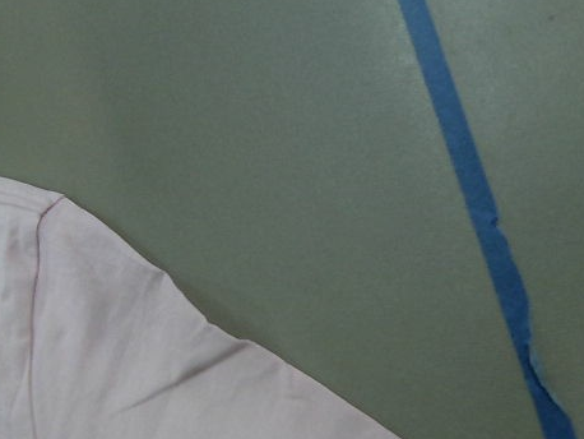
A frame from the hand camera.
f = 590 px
Question: State how much farther from the camera the spot at pixel x=93, y=69 is than the spot at pixel x=457, y=366.
Answer: ~62 mm

Question: Tell me the distance from the viewpoint to the spot at pixel x=435, y=424.
Answer: ~211 mm

Question: Is the spot at pixel x=352, y=355 or is the spot at pixel x=102, y=190 the farther one from the camera?
Answer: the spot at pixel x=102, y=190

Question: What depth would a depth sensor at the camera report for the spot at pixel x=351, y=234?
Answer: ~231 mm

Question: How far into the scene is the spot at pixel x=372, y=72, counting from the camera?
Answer: ~240 mm

